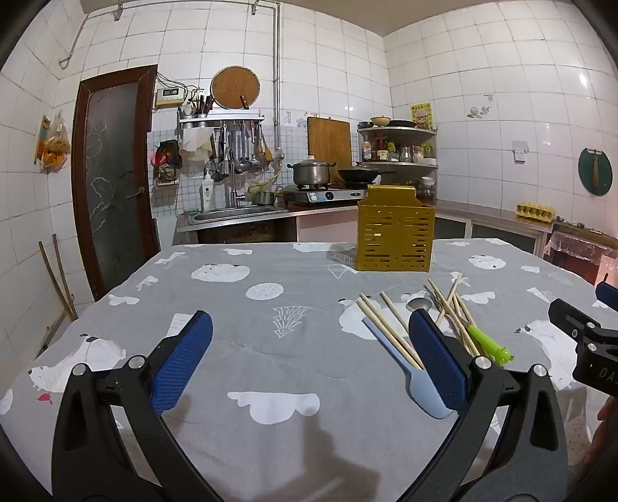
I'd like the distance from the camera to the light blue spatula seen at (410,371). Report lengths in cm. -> The light blue spatula seen at (410,371) sits about 20.1 cm away.
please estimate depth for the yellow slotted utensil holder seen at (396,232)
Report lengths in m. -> Close to 0.432 m.
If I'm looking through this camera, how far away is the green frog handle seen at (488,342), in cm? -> The green frog handle seen at (488,342) sits about 19.9 cm away.
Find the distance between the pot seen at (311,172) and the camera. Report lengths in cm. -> Its depth is about 145.6 cm.
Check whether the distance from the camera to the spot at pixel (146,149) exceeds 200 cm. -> No.
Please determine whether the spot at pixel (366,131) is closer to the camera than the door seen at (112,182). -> No.
